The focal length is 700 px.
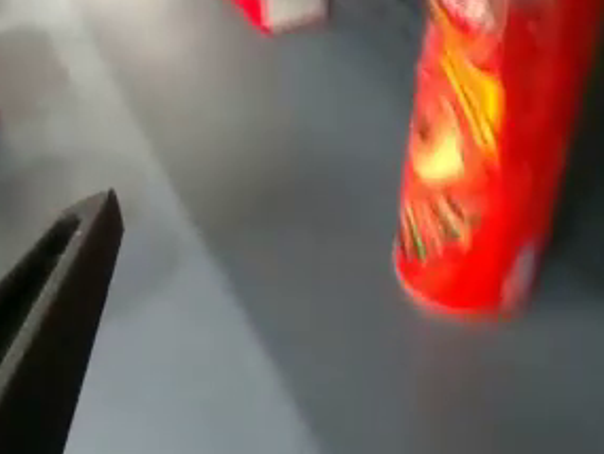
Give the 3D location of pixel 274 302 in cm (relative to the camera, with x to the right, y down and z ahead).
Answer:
(-1.3, 3.6, 33.5)

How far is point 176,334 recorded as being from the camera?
326mm

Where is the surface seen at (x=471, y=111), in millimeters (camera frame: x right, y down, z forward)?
(56, -39, 230)

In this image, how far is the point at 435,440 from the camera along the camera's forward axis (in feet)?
0.941

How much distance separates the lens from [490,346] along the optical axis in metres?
0.313

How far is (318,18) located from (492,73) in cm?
26.9

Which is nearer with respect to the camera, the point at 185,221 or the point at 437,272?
the point at 437,272

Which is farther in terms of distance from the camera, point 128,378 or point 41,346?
point 128,378

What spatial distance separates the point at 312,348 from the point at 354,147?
0.135m

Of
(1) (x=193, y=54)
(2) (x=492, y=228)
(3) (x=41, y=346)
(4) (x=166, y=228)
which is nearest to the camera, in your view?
(3) (x=41, y=346)

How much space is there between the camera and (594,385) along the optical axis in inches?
11.69

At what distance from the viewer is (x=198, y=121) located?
0.424 meters

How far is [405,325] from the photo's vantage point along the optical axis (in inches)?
12.75

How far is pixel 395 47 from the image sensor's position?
391 mm

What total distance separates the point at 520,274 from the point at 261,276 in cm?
12.4

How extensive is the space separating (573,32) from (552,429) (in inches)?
6.58

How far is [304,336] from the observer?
322 mm

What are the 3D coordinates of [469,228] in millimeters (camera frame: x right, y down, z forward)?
(66, 0, 270)

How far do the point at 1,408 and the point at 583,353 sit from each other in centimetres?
28.1

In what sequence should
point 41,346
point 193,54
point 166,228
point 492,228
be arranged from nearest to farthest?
point 41,346 → point 492,228 → point 166,228 → point 193,54

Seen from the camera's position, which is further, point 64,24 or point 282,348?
point 64,24

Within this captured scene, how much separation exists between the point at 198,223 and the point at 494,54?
0.668ft

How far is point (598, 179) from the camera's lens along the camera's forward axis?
0.295 meters
